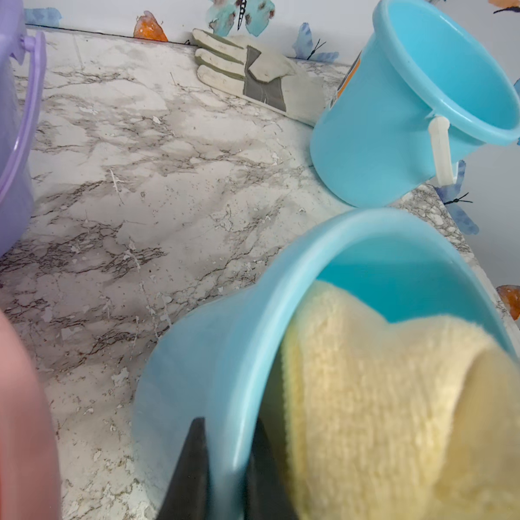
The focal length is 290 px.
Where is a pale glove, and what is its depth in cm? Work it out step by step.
Position in the image: (248, 71)
Opposite edges: (197, 49), (323, 98)
Size in the image = √((323 - 197)² + (98 - 49)²) = 135 px
Actual size ≈ 24.9 cm
Distance = focal length · actual size / size in the image = 290 · 24.9 / 135 = 53.5 cm
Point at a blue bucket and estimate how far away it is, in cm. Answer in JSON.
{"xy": [424, 100], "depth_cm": 29.1}
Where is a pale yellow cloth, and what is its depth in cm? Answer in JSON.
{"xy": [421, 434], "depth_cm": 6.3}
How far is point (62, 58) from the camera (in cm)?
38.1
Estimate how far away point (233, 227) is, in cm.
37.2
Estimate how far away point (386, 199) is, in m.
0.434
